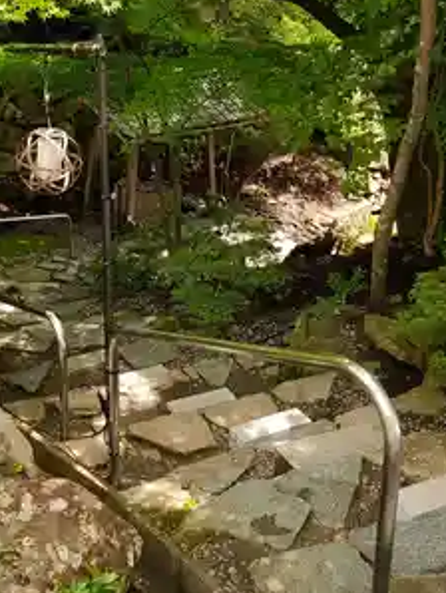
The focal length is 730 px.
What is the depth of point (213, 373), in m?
6.656
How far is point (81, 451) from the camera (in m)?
4.621
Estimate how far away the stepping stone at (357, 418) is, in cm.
495.9
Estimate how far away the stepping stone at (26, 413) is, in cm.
589.6
